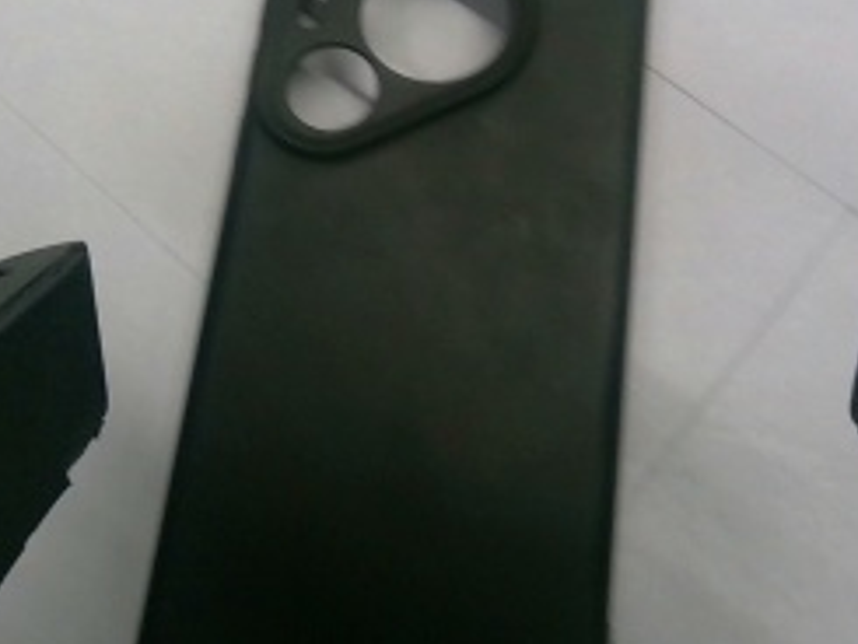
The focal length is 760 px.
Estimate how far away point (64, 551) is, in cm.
14.0
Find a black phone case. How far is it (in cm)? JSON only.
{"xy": [386, 519], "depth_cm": 13.1}
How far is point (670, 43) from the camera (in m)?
0.16
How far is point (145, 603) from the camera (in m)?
0.13
